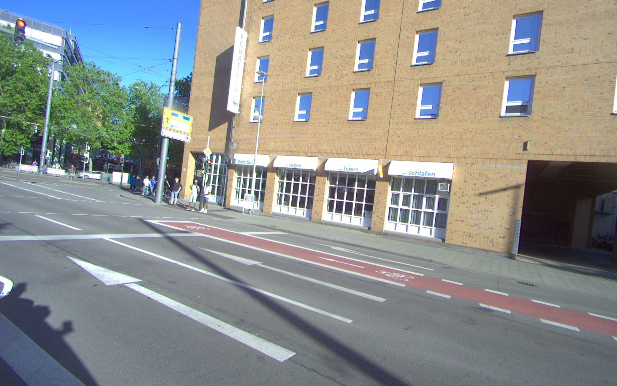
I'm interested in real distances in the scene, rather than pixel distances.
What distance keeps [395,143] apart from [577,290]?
10012 mm

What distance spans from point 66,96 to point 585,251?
78190 mm

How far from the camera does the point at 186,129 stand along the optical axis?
22.1 metres

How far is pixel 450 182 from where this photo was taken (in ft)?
52.0

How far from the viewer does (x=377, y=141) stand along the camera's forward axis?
57.9 ft

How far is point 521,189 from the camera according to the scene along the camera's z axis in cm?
1408

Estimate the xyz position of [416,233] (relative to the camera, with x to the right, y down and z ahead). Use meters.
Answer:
(5.56, 1.59, 16.55)

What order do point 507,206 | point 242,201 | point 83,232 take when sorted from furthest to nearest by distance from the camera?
point 242,201, point 507,206, point 83,232

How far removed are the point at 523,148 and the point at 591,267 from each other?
573 centimetres

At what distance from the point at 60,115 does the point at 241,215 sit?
51629mm

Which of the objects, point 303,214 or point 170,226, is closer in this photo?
point 170,226

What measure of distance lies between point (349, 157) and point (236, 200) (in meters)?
9.40

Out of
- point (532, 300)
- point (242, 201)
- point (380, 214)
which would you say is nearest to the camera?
point (532, 300)

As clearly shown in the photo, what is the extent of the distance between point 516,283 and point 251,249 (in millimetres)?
8011

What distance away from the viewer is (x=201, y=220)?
15173 mm

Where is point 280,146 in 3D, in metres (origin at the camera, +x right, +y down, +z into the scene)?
(-1.94, -3.52, 21.08)

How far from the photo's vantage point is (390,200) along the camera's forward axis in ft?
57.0

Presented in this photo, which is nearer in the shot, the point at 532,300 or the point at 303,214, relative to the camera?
the point at 532,300

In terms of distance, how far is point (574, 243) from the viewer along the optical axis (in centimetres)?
2574

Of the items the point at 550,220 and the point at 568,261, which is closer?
the point at 568,261

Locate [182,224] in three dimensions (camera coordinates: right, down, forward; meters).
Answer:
(-4.99, 0.87, 12.43)

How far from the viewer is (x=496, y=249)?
14443 mm

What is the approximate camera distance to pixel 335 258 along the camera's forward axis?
9.52m
